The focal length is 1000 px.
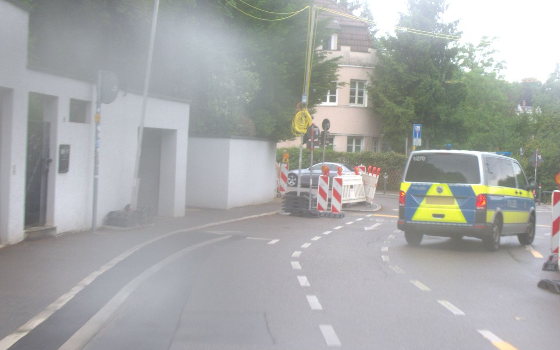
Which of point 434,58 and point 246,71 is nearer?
point 246,71

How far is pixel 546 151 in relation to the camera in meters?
54.3

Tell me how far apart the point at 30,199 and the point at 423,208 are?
758 centimetres

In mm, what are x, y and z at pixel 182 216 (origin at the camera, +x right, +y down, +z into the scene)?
(-2293, 1080, 23916)

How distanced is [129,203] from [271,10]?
13282 millimetres

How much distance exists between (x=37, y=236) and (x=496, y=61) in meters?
63.5

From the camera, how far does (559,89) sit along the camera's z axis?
69915mm

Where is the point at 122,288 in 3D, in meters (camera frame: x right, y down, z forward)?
(-1.75, 1.31, 11.30)

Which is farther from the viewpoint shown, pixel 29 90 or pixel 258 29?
pixel 258 29

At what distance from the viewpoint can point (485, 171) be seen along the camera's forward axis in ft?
61.5

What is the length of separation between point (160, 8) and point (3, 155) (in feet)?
24.4

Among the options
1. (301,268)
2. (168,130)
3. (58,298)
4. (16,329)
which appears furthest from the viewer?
(168,130)

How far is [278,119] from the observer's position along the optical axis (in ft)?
102

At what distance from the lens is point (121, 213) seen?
19333 millimetres

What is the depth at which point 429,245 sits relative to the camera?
749 inches

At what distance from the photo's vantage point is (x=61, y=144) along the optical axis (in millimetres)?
16713

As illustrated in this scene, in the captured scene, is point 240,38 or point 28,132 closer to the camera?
point 28,132

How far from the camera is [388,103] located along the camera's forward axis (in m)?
54.7

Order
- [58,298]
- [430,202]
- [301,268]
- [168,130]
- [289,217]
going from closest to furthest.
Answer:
1. [58,298]
2. [301,268]
3. [430,202]
4. [168,130]
5. [289,217]

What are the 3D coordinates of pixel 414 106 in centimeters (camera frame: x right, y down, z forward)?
(722, -346, 5317)

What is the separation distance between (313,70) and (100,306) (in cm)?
2293

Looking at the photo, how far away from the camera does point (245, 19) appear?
1205 inches

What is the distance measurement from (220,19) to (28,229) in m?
15.3
